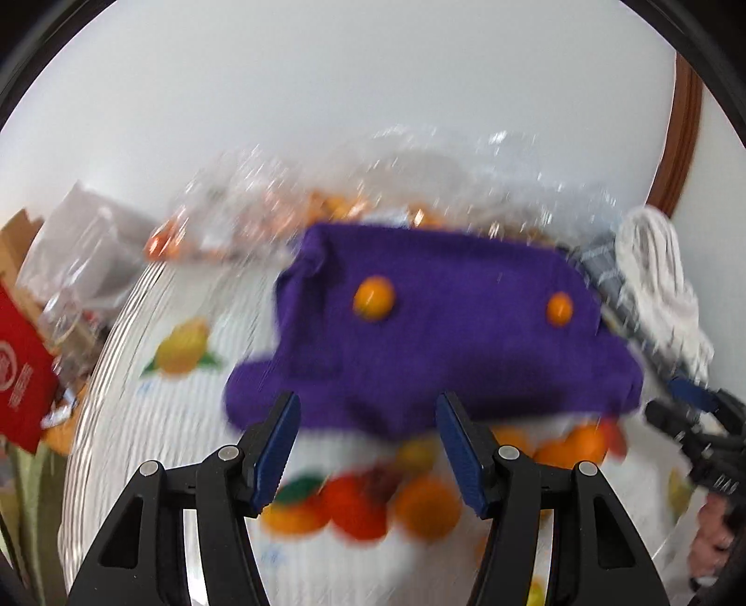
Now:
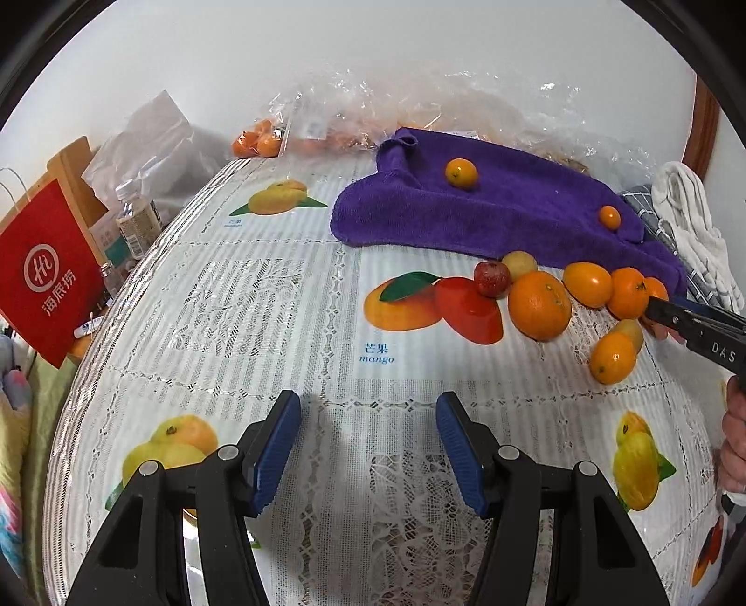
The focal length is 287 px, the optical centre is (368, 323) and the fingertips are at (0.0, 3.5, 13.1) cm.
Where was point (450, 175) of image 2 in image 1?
[358, 308]
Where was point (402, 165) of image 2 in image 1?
[298, 313]
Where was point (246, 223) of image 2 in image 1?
[155, 391]
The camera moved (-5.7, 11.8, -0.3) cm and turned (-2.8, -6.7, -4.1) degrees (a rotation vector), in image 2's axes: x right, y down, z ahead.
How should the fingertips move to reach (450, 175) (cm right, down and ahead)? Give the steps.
Same point in image 1: (358, 308)
Lens distortion: too large to triangulate
Estimated depth: about 24.2 cm
Right of the camera: about 7.9 cm
Down from the camera: about -14.4 cm
Offset = (right, down, depth) - fingertips = (7.9, -14.4, 24.2) - (0.0, 3.5, 13.1) = (7.9, -17.9, 11.1) cm
Between the fingers? no
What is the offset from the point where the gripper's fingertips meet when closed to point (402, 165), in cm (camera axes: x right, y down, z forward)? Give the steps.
Same point in image 1: (298, 313)
Lens distortion: too large to triangulate
Estimated depth: about 21.5 cm
Right of the camera: about 2.8 cm
Down from the camera: about -13.4 cm
Offset = (right, down, depth) - fingertips = (2.8, -13.4, 21.5) - (0.0, 3.5, 13.1) = (2.8, -16.9, 8.4) cm
Between the fingers? no
